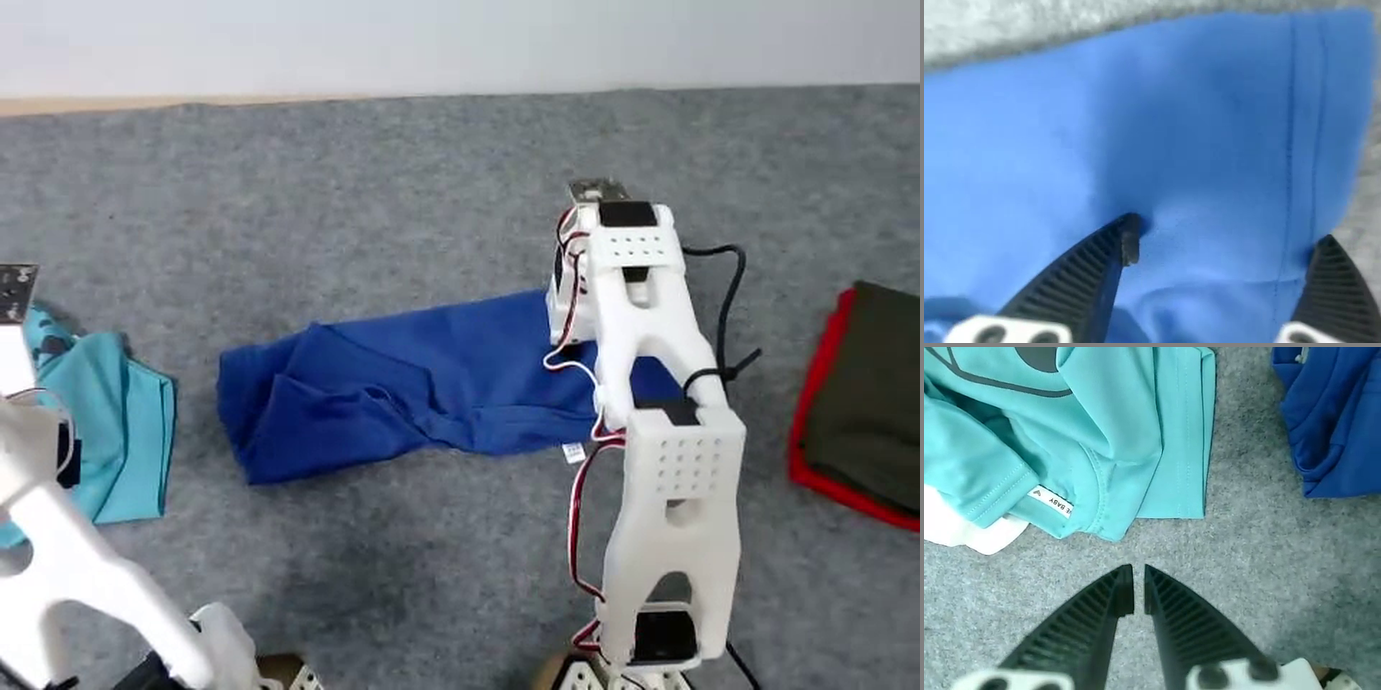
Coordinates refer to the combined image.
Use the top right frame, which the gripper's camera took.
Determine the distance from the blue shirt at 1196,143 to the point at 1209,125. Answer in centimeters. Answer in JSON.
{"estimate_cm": 0.8}
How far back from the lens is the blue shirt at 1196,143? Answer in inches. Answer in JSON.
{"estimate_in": 4.3}
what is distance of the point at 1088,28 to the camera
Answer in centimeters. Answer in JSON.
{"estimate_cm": 10.2}
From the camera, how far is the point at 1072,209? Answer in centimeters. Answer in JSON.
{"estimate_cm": 12.1}
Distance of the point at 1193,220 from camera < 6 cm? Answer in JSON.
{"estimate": false}
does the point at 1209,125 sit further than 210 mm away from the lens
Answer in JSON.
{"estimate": false}
